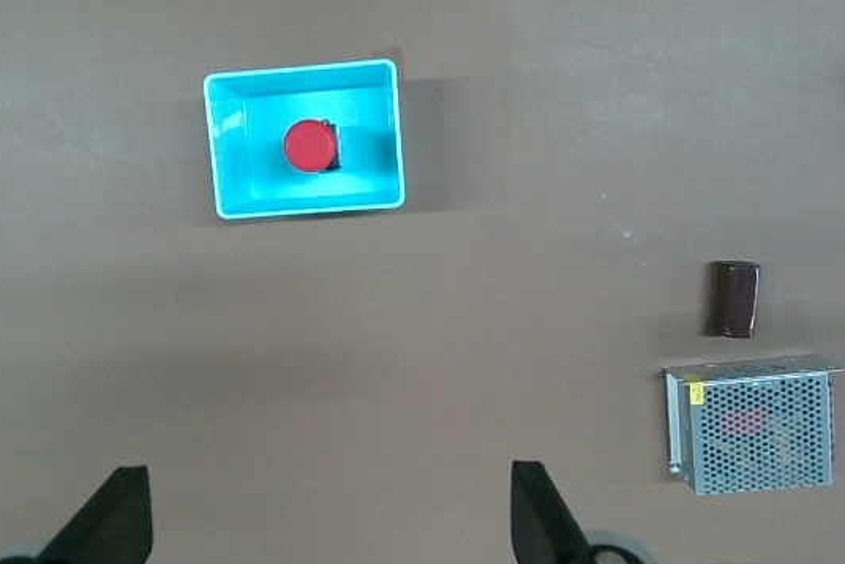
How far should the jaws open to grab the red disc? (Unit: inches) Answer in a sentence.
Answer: Side to side, the width of the red disc is about 1.5 in.
